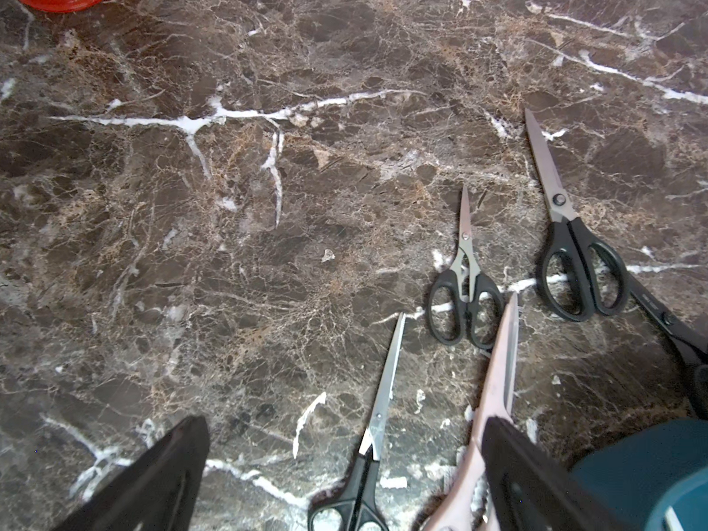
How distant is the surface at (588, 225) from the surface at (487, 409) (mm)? 166 millimeters
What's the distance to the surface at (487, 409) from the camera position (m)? 0.206 meters
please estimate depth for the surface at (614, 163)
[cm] 26.7 centimeters
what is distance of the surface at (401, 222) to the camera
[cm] 23.2 centimeters
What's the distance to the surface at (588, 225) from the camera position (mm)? 253 millimeters
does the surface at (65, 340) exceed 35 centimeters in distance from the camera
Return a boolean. false
